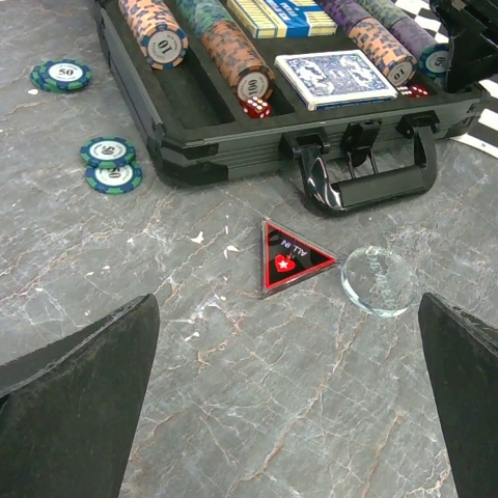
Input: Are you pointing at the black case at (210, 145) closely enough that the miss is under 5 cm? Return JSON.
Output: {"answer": false}
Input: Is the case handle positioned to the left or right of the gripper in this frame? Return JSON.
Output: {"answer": "right"}
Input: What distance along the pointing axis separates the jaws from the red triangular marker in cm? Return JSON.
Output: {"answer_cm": 11.9}
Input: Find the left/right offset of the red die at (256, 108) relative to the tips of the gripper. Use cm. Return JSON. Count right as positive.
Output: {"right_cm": -2.7}
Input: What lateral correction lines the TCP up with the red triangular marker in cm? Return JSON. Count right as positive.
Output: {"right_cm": 0.3}
